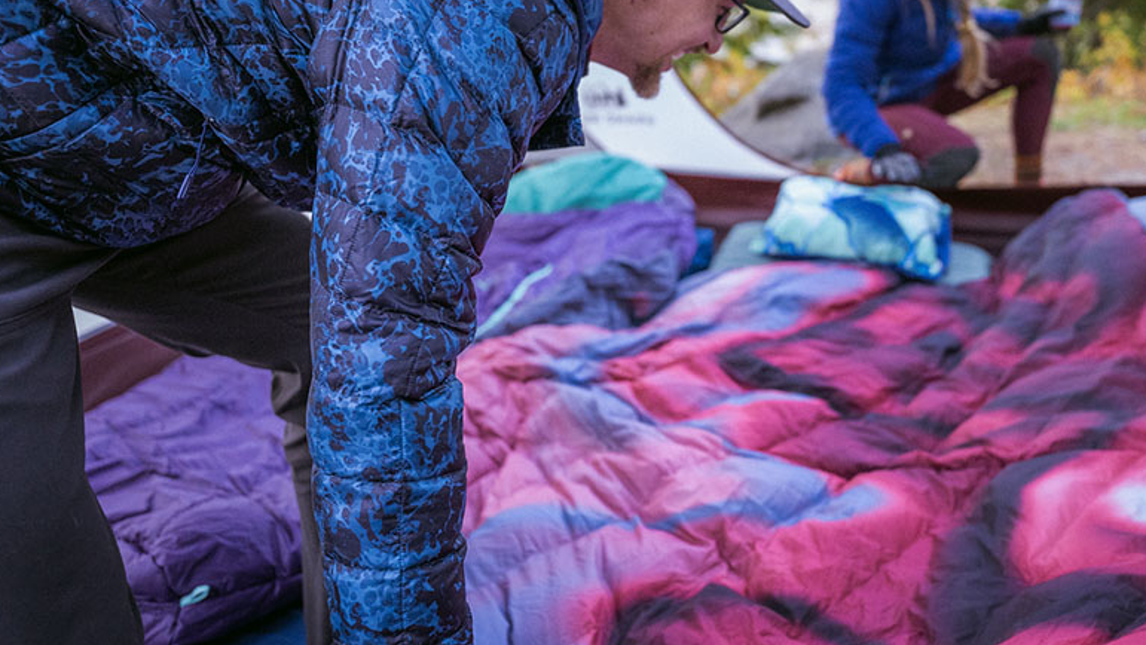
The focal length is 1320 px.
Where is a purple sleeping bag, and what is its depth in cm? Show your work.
Position in the image: (195, 500)
Endpoints: (182, 357), (210, 638)
Size in pixels = sqrt((210 - 182)^2 + (638 - 357)^2) = 282 px
Real size ≈ 40.9 cm
Depth = focal length * real size / size in pixels = 1320 * 40.9 / 282 = 191.4 cm
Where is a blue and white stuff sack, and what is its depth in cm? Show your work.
Position in the image: (859, 225)
Endpoints: (770, 214), (949, 237)
Size in pixels = sqrt((949 - 770)^2 + (237 - 214)^2) = 180 px
Real size ≈ 36.1 cm
Depth = focal length * real size / size in pixels = 1320 * 36.1 / 180 = 264.7 cm
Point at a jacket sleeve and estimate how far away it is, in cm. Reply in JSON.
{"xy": [408, 326], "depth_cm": 109.0}
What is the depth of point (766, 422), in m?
1.966
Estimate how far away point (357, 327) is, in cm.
108.4
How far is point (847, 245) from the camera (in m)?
2.618
